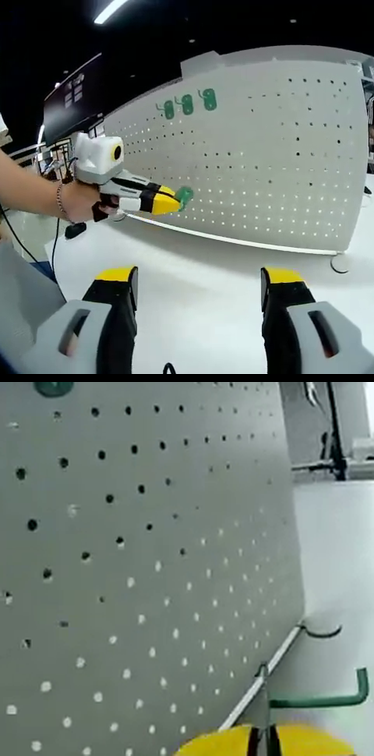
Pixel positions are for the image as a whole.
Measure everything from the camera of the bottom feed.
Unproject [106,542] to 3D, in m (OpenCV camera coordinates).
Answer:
(-0.047, -0.015, 0.185)

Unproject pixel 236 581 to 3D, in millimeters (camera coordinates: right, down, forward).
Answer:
(45, 11, 296)

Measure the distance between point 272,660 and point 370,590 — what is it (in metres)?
0.23

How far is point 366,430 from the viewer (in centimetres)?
440.3

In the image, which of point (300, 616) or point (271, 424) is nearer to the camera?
point (271, 424)

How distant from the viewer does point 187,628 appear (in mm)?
245

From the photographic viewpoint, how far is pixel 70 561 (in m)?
0.17

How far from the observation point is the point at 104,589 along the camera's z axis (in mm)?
186

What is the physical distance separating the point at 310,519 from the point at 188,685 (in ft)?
2.81

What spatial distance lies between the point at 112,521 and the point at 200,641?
0.12m

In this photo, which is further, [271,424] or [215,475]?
[271,424]

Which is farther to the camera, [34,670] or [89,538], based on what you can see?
[89,538]

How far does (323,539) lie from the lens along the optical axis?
2.514ft

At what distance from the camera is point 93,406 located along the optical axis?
0.17m

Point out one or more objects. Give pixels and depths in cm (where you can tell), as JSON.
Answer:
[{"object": "white pegboard mounting plate", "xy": [38, 565], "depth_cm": 15.3}, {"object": "green hook assembly", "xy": [326, 702]}]

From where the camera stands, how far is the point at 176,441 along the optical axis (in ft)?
0.73

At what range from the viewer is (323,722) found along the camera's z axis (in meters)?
0.26

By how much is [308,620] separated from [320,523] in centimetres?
55.5
